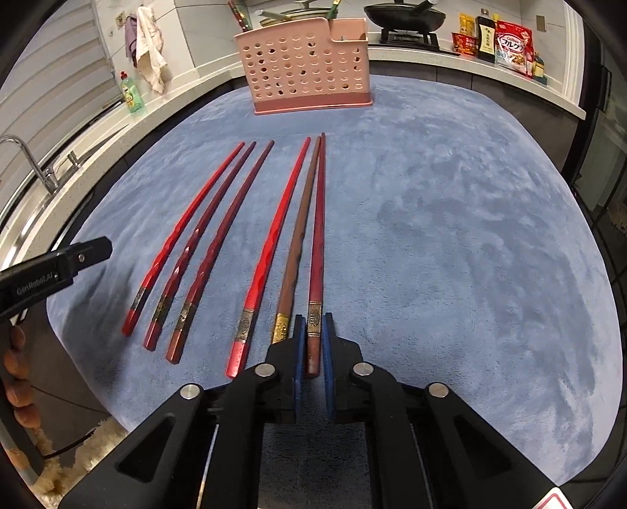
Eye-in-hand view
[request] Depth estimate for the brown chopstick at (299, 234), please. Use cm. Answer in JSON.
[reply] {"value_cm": 16.1}
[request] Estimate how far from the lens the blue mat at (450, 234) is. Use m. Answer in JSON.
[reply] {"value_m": 0.147}
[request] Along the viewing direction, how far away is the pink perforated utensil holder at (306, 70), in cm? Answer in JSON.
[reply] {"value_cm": 25.8}
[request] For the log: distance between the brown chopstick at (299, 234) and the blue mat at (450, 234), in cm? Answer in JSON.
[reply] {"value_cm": 10.4}
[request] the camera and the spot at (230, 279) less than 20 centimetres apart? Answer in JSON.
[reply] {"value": true}
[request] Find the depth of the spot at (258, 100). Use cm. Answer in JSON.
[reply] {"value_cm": 30.8}
